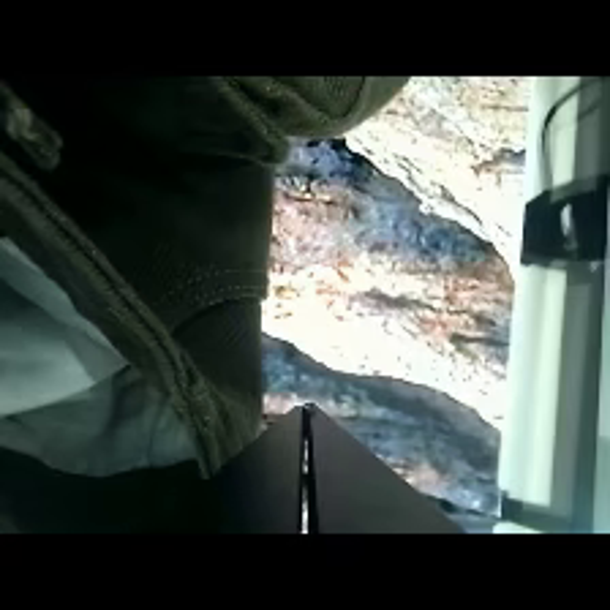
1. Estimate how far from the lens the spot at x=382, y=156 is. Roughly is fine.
33 cm
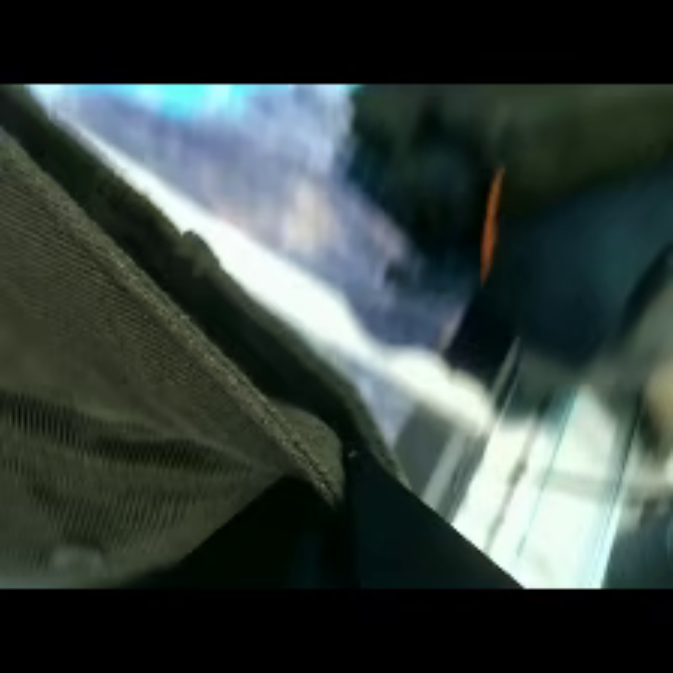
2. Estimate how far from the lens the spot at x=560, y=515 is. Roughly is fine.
51 cm
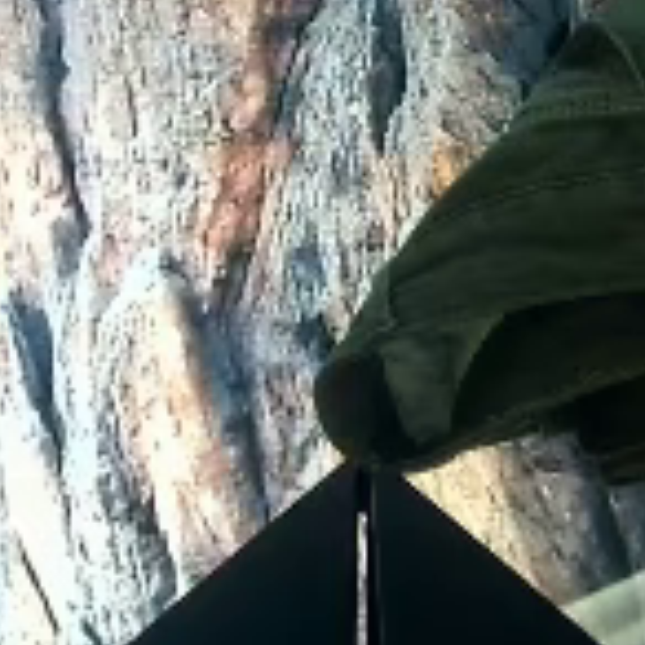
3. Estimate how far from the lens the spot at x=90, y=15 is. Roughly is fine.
42 cm
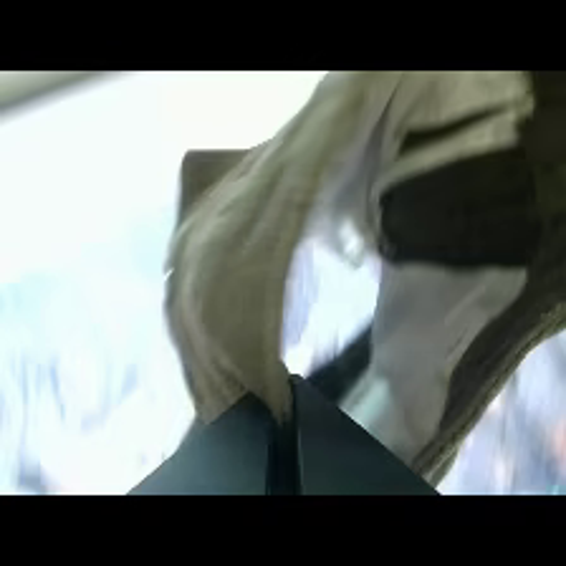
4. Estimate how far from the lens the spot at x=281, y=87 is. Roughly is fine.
59 cm
